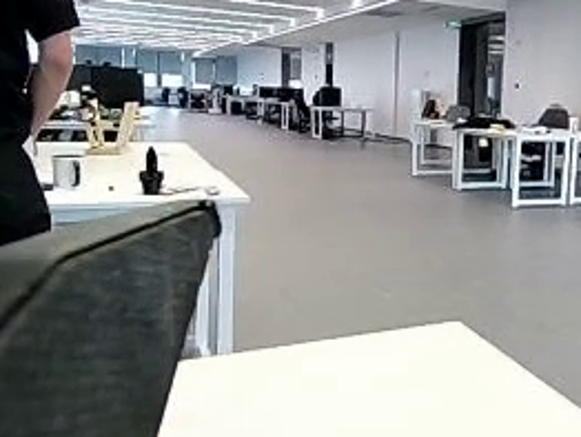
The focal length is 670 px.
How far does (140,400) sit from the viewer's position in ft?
0.287

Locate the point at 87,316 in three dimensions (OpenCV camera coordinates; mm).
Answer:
(-20, 10, 79)

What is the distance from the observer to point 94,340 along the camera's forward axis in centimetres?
8.0

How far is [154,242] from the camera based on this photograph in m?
0.090

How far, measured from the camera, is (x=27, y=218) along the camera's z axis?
5.324 ft

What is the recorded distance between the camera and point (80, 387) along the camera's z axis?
78 mm

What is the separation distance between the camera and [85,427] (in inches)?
3.08

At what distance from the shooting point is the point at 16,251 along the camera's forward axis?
80mm

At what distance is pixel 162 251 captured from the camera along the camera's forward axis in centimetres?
9.1

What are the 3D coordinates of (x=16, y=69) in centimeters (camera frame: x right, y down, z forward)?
(-54.6, -31.3, 157.7)

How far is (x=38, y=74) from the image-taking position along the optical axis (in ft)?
5.353

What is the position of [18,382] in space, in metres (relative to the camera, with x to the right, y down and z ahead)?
(-0.023, 0.015, 0.070)
